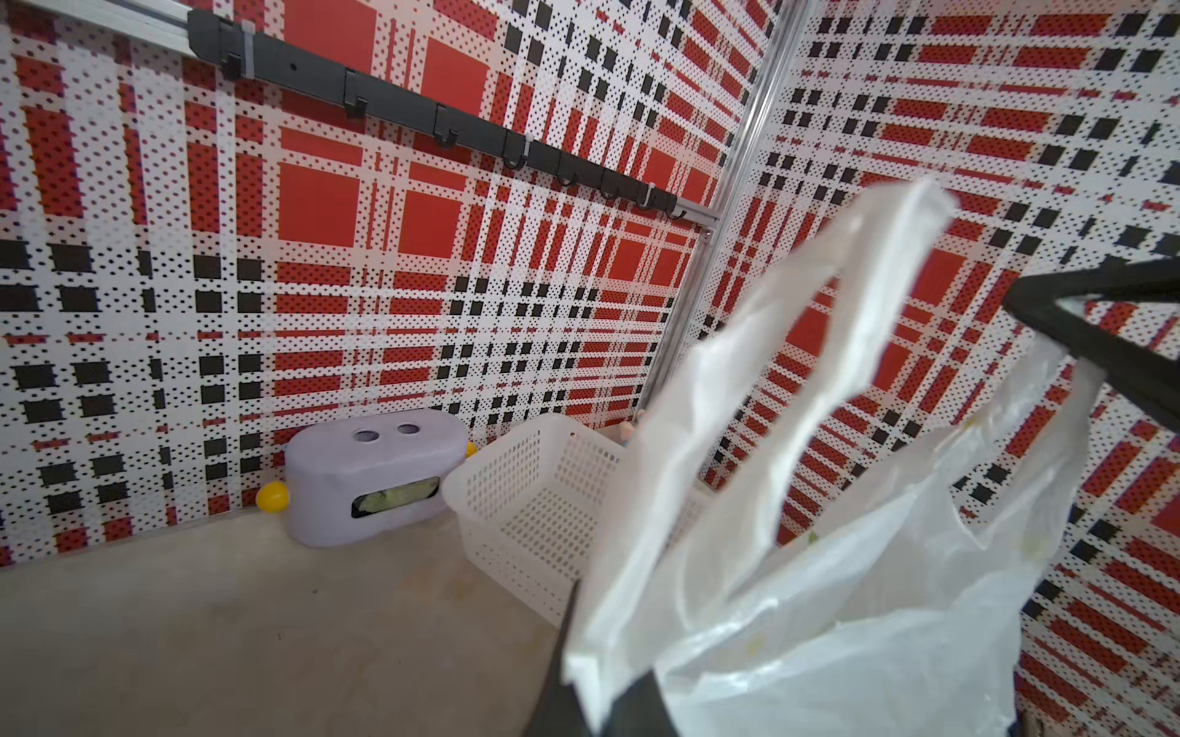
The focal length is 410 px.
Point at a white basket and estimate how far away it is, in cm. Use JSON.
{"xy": [526, 489], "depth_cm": 64.0}
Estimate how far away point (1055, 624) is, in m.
0.557
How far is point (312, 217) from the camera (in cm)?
42.6
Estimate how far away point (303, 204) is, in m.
0.416
